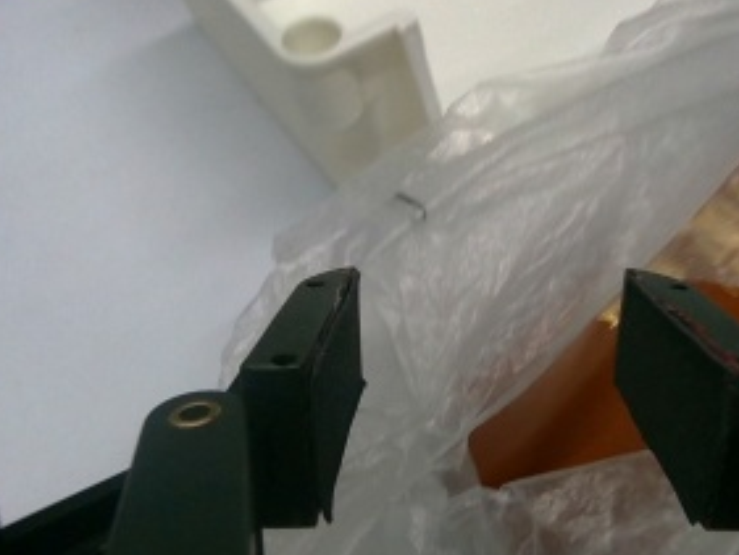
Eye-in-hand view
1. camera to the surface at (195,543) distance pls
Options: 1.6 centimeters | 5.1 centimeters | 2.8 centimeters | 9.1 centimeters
5.1 centimeters
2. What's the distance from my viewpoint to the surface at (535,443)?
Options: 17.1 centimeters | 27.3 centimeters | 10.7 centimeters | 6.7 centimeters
10.7 centimeters
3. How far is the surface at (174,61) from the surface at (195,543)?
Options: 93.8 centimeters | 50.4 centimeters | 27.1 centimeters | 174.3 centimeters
27.1 centimeters
